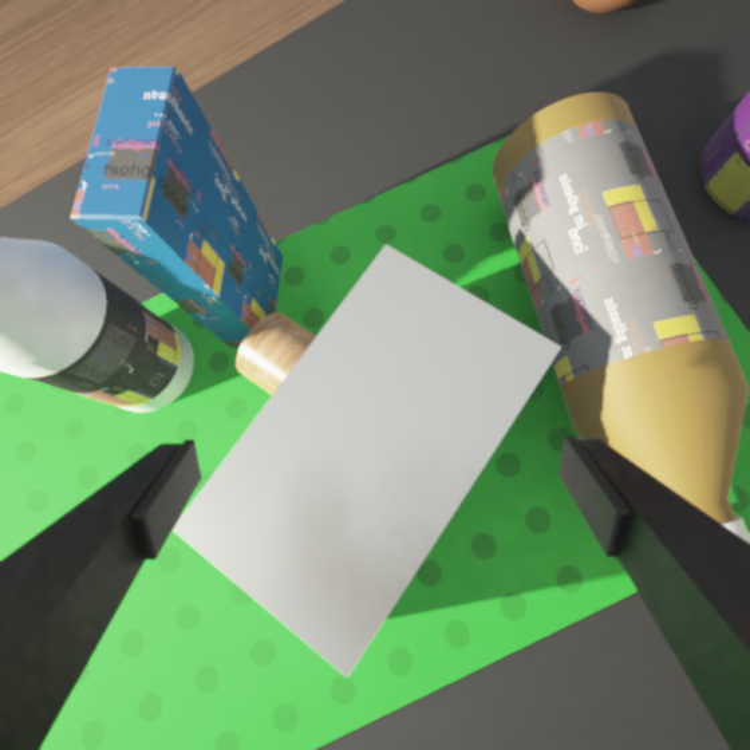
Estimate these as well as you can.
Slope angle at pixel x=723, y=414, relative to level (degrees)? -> 33
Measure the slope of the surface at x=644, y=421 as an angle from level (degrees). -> 43
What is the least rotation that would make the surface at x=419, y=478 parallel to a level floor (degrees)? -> 0
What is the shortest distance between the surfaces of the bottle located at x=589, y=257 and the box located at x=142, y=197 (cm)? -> 12
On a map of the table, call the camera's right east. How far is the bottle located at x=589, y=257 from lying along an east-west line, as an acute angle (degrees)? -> 78
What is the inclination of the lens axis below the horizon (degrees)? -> 74
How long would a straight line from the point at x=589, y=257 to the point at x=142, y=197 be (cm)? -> 16
